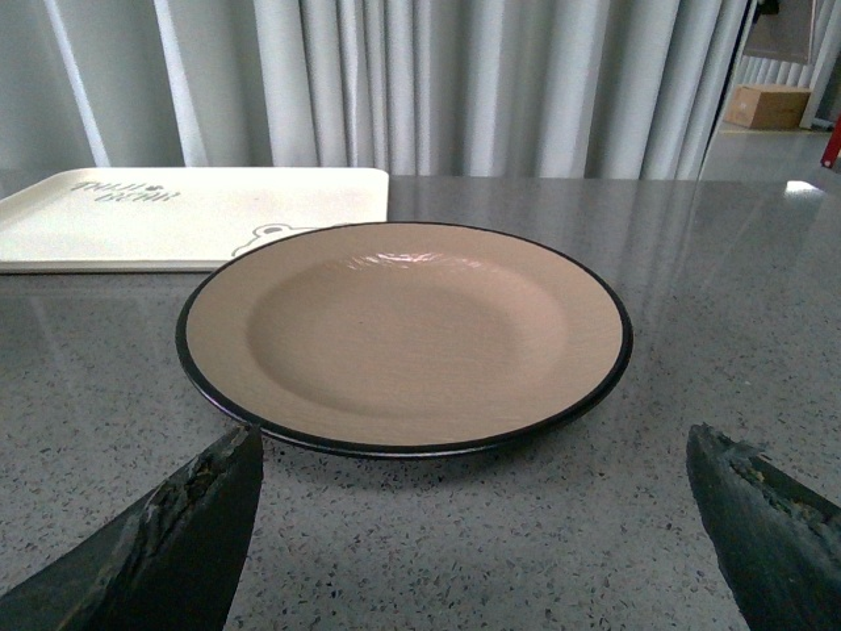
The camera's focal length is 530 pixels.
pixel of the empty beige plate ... (406, 329)
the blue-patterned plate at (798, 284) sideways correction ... Can't see any blue-patterned plate.
